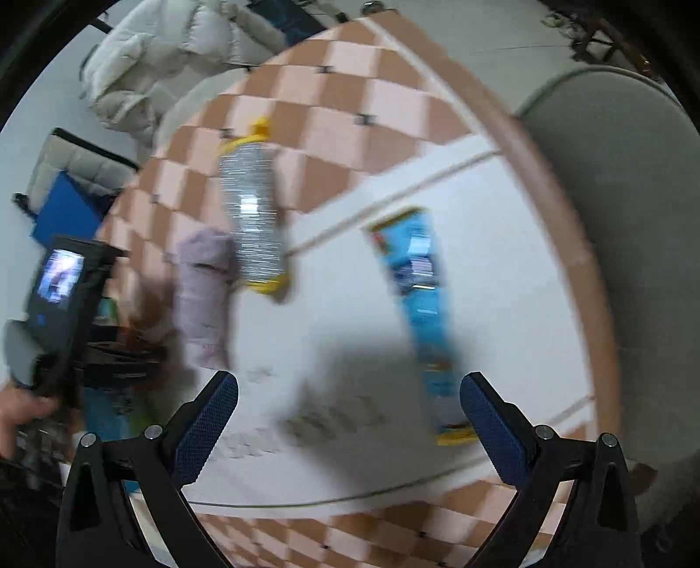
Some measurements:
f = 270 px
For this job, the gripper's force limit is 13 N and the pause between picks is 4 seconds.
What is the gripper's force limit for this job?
The gripper's force limit is 13 N.
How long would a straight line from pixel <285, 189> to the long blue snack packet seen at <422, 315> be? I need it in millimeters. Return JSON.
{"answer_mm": 143}
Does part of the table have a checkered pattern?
Yes, it does.
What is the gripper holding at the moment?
The gripper is not holding anything.
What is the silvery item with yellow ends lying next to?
It is lying next to a rolled, pale purple cloth-like item.
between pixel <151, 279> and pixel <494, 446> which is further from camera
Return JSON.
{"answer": "pixel <151, 279>"}
